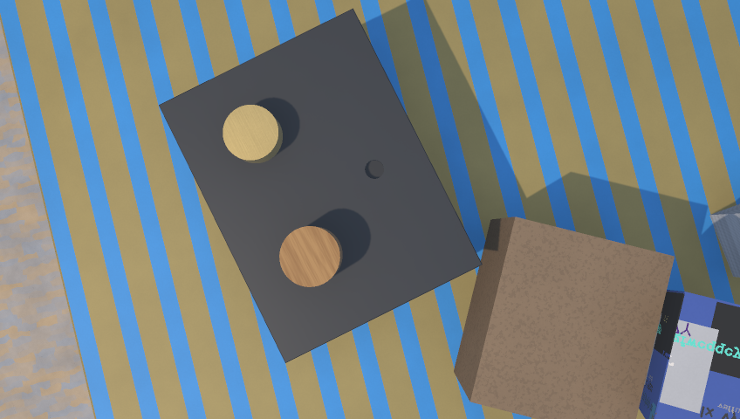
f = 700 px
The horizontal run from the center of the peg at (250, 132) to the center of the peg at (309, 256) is 70 mm.
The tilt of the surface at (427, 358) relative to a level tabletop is 0 degrees.
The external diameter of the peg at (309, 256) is 30 mm.
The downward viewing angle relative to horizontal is 88 degrees.
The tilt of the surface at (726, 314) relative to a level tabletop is 15 degrees.
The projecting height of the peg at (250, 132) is 16 mm.
